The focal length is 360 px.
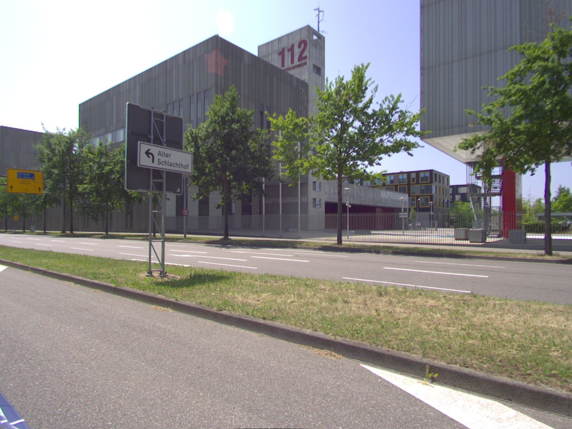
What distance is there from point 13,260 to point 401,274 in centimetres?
1252

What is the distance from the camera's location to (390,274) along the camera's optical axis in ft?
34.4

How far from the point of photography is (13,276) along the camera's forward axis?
9392 millimetres

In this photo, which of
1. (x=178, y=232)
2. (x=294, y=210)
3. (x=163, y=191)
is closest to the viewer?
(x=163, y=191)

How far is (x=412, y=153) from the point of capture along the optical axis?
21424mm

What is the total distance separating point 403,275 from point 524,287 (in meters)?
2.79

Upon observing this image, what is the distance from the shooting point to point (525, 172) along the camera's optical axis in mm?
17999

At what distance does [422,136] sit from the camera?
829 inches

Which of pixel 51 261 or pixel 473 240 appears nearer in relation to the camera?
pixel 51 261

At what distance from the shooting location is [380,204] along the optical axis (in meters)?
73.6

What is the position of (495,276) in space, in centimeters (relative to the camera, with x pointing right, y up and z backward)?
(567, -164, -992)

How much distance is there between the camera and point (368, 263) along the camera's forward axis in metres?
13.3

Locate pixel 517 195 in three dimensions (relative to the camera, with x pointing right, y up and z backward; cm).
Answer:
(2011, 161, -3188)

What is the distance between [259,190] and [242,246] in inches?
184

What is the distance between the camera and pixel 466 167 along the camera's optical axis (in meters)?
34.9

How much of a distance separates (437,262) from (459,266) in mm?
1190

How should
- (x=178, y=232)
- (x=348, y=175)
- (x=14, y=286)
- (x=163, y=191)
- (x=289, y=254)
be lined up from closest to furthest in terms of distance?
(x=14, y=286)
(x=289, y=254)
(x=348, y=175)
(x=163, y=191)
(x=178, y=232)

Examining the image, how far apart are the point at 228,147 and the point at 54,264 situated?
1893cm

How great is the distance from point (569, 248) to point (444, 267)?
42.6 feet

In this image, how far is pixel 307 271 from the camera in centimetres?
1087

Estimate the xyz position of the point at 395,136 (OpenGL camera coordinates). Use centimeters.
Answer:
(627, 437, -2075)

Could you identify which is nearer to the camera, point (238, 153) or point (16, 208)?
point (238, 153)

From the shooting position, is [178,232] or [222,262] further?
[178,232]
